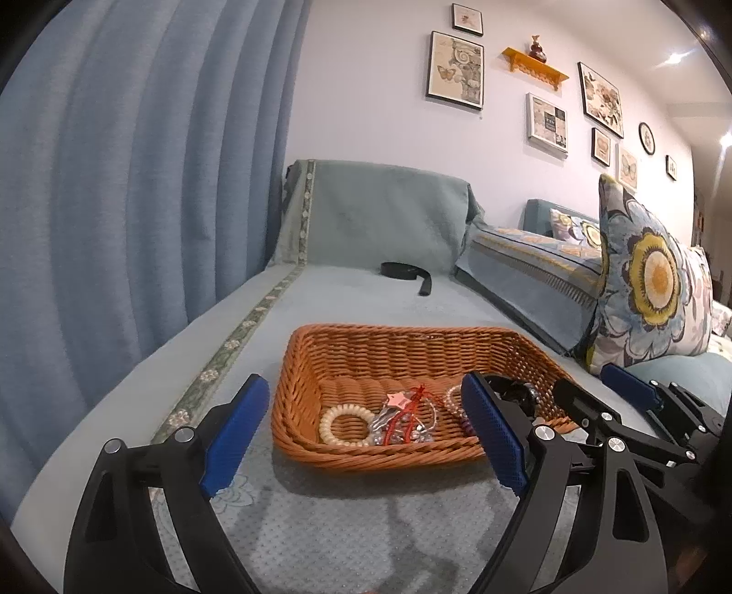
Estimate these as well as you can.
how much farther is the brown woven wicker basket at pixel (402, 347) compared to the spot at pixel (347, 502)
158 mm
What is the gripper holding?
The gripper isn't holding anything; its jaws are open.
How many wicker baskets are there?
There is one wicker basket.
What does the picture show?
A wicker basket holding jewelry and small accessories sits on a pale cloth-covered sofa, with gripper fingers in front, a blue curtain on the left and framed pictures on the wall behind.
